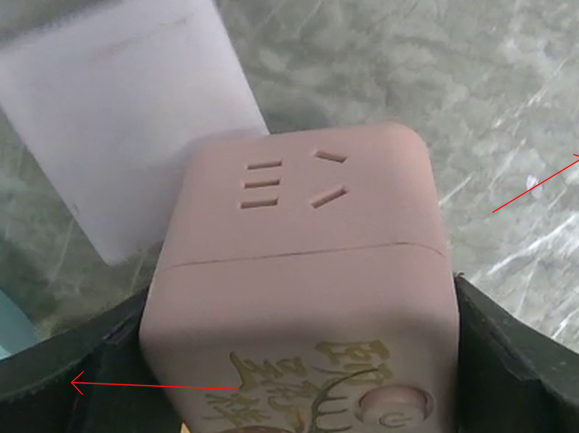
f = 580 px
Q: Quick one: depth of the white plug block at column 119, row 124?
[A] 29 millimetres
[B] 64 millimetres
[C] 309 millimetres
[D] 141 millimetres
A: D
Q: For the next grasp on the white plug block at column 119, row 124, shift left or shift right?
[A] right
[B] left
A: B
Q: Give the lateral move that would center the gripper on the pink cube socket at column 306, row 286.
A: Left 1 millimetre.
